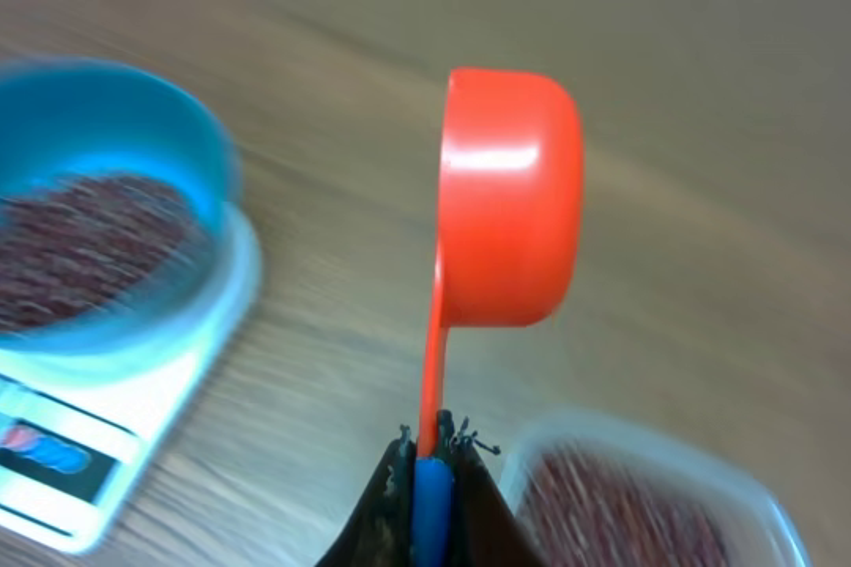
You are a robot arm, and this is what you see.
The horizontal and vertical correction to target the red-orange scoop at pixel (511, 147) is 13 millimeters right and 53 millimeters up.
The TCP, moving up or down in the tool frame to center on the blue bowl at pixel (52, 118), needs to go 34 millimeters up.
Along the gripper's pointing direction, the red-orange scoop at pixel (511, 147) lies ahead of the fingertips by 30 millimeters.
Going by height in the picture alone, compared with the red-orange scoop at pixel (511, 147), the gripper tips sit lower.
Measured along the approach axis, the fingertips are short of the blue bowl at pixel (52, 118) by 236 millimeters.
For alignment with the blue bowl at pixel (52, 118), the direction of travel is left.
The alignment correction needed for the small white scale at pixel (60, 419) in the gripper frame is 211 millimeters left and 112 millimeters down.
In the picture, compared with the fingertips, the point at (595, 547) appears lower.
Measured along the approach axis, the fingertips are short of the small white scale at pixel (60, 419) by 147 millimeters.
